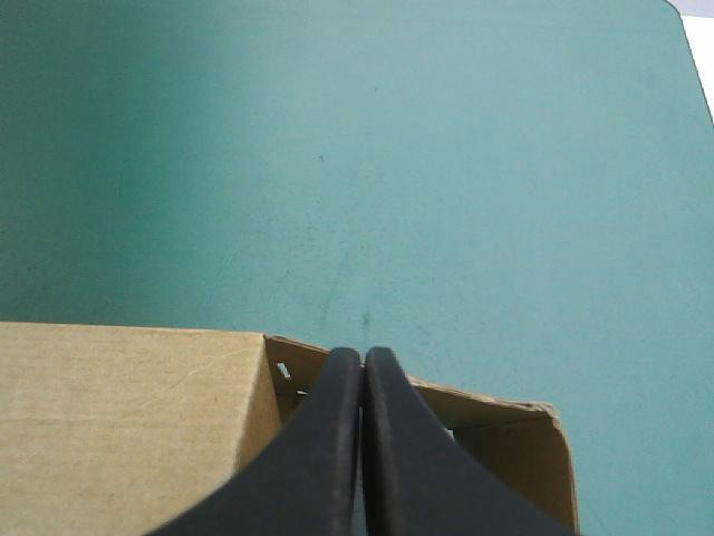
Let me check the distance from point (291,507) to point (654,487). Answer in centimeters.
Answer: 39.1 centimeters
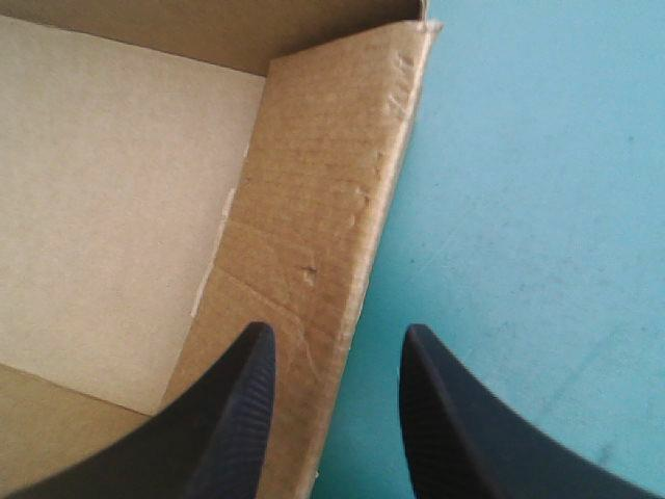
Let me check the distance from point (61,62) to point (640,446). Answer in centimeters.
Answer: 33.8 centimeters
